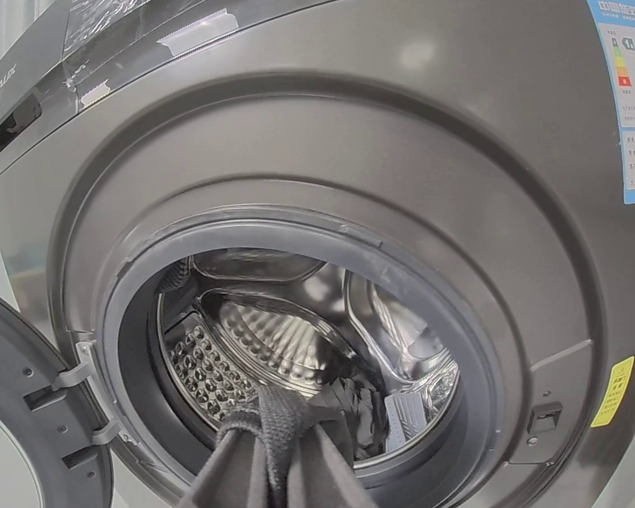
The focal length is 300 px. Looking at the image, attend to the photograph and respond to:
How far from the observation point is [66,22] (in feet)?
0.42

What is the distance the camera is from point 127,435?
0.830ft

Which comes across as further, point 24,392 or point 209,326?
point 209,326

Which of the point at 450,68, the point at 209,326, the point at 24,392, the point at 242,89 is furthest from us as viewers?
the point at 209,326

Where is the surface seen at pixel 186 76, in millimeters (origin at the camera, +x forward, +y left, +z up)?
(133, 67, 96)

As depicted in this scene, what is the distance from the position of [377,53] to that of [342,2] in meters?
0.03

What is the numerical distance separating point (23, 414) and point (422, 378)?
554mm

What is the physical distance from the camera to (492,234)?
139 mm

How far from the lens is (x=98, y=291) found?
0.669 feet

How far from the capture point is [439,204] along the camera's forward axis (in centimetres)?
14.1

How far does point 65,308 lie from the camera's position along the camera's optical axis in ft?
0.72

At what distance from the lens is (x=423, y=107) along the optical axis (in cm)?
12.4

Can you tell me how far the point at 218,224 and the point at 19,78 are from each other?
22.8cm

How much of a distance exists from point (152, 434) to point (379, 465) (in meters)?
0.24

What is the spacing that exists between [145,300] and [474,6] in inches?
11.76

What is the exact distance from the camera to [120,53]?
13.2cm

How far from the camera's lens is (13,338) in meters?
0.17

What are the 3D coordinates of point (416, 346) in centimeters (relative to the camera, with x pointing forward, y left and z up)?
(48.4, -16.7, -15.4)

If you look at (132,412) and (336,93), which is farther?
(132,412)

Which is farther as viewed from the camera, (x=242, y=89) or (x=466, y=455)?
(x=466, y=455)

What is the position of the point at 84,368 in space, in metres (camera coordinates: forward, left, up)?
(0.223, 0.223, -0.116)

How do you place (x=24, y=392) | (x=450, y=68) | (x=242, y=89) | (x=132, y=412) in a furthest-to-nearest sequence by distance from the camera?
(x=132, y=412) > (x=24, y=392) > (x=242, y=89) > (x=450, y=68)

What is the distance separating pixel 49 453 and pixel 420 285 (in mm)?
349
